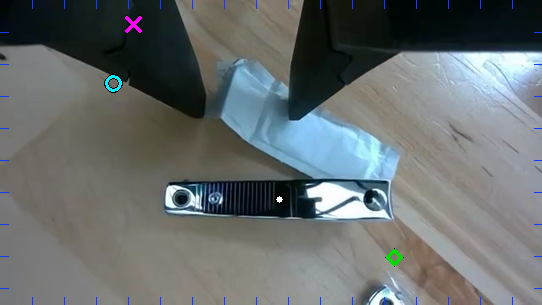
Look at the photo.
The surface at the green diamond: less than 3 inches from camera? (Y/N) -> N
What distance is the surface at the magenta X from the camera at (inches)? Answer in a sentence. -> From where the picture was taken, the surface at the magenta X is about 2.4 inches away.
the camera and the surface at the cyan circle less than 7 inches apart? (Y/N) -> Y
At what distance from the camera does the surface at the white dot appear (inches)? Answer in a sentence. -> Measured from the camera, the surface at the white dot is 3.6 inches away.
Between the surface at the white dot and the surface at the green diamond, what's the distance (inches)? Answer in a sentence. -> A straight line from the surface at the white dot to the surface at the green diamond would be 1.9 inches long.
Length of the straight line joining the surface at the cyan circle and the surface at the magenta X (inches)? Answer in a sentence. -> The surface at the cyan circle and the surface at the magenta X sit about 1.9 inches from each other.
